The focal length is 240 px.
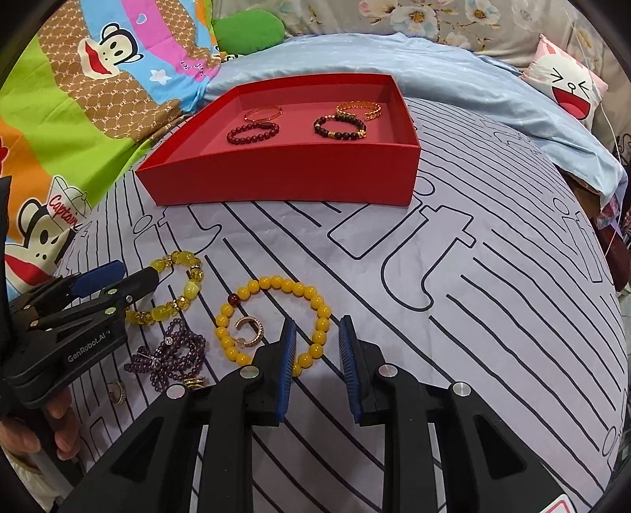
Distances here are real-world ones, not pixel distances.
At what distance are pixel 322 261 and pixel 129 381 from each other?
15.9 centimetres

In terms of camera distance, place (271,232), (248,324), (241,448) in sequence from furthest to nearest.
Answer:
1. (271,232)
2. (248,324)
3. (241,448)

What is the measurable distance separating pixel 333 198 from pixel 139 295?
0.153 m

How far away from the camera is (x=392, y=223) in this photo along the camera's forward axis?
0.161m

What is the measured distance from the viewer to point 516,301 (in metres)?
0.116

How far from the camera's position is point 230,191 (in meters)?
0.181

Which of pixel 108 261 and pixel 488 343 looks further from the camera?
pixel 108 261

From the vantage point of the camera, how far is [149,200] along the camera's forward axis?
0.737 feet

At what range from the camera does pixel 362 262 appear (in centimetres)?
14.8

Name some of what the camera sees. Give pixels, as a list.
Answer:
- amber round-bead bracelet [272,320]

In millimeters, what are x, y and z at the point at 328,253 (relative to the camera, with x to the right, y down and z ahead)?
(7, -8, 154)

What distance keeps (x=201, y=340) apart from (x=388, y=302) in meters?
0.110

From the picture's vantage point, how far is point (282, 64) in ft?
1.343

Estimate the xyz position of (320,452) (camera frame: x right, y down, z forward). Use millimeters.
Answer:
(2, 90, 92)

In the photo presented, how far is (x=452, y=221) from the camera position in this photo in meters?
0.157

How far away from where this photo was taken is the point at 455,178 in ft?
0.601

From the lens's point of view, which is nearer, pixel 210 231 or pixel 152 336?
pixel 152 336

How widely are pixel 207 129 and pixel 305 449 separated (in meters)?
0.342
